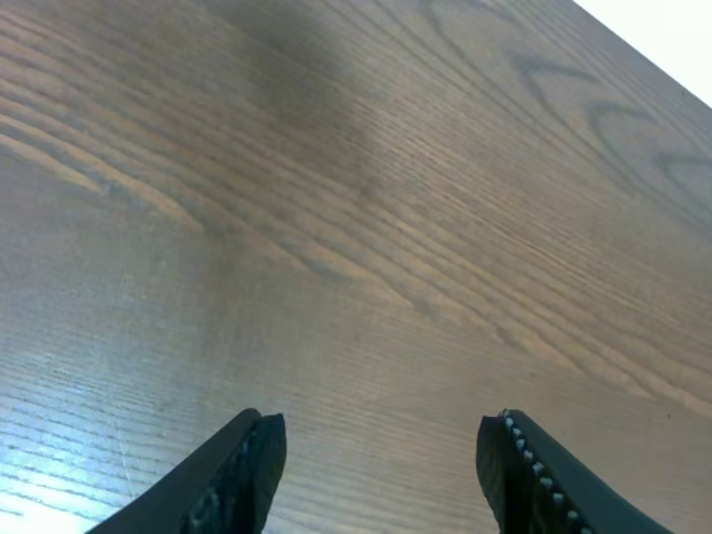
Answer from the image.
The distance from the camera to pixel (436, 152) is 15 inches.
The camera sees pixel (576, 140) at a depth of 18 inches.
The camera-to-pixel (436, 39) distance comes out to 16 inches.
